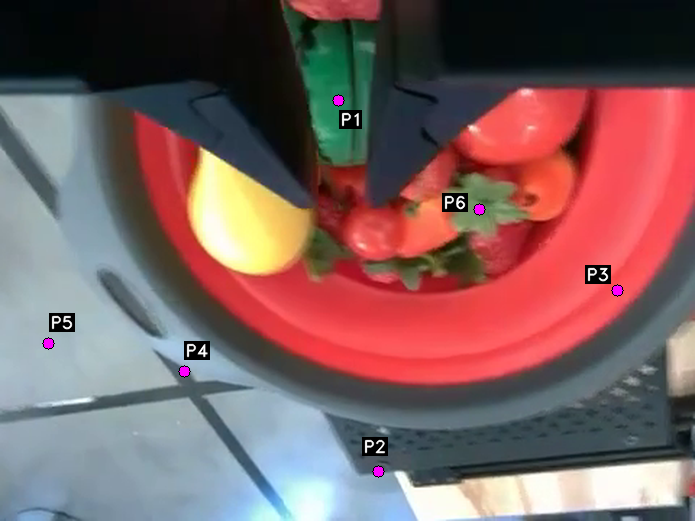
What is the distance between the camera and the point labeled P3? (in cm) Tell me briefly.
I'd say 16.1 centimetres.
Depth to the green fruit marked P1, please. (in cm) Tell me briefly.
Roughly 14.3 centimetres.
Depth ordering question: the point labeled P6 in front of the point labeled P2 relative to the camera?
Yes
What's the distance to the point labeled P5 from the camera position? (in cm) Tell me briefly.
The camera is 183.1 centimetres from the point labeled P5.
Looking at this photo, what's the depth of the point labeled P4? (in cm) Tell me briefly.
Roughly 178.8 centimetres.
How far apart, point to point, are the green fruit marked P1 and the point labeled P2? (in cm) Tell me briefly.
Around 29.0 centimetres.
